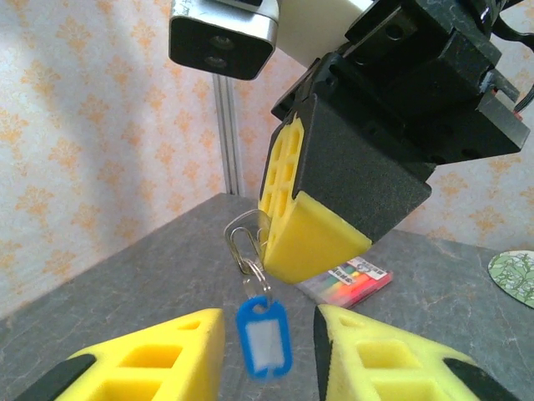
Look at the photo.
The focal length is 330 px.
In image space, the end effector points at the blue tag seen at x=264, y=330 after moving down.
Depth-wise, along the approach, the blue tag seen at x=264, y=330 lies in front of the fingers by 1 inch.
